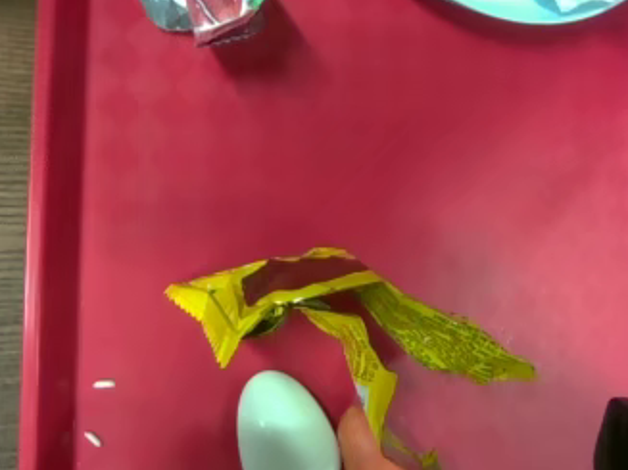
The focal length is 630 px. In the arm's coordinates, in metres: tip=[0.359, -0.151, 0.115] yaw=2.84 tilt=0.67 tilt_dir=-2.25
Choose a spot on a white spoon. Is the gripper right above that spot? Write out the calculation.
White spoon: pixel (289, 442)
Where the gripper would land: (191, 363)
Offset right in the image ≈ 0.033 m
Offset up in the image ≈ -0.025 m
Image right, in the arm's axes = (cos(yaw), sin(yaw)) = (cos(2.84), sin(2.84)) = (-0.955, 0.297)
Image up, in the arm's axes = (-sin(yaw), cos(yaw)) = (-0.297, -0.955)
Move = offset right · image right + offset up · image up = 0.033 · (-0.955, 0.297) + (-0.025) · (-0.297, -0.955) = (-0.024, 0.034) m
Target = tip + move = (0.359, -0.151) + (-0.024, 0.034) = (0.335, -0.117) m
Distance to move = √((-0.024)² + 0.034²) = 0.042 m
Lined up (within 0.02 m)? 0.042 ≥ 0.02, so no
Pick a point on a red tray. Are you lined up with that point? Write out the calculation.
Red tray: pixel (511, 158)
Where the gripper would land: (191, 363)
Offset right in the image ≈ 0.130 m
Offset up in the image ≈ 0.083 m
Image right, in the arm's axes = (cos(yaw), sin(yaw)) = (cos(2.84), sin(2.84)) = (-0.955, 0.297)
Image up, in the arm's axes = (-sin(yaw), cos(yaw)) = (-0.297, -0.955)
Move = offset right · image right + offset up · image up = 0.130 · (-0.955, 0.297) + 0.083 · (-0.297, -0.955) = (-0.149, -0.041) m
Target = tip + move = (0.359, -0.151) + (-0.149, -0.041) = (0.210, -0.192) m
Distance to move = √((-0.149)² + (-0.041)²) = 0.155 m
Lined up (within 0.02 m)? 0.155 ≥ 0.02, so no
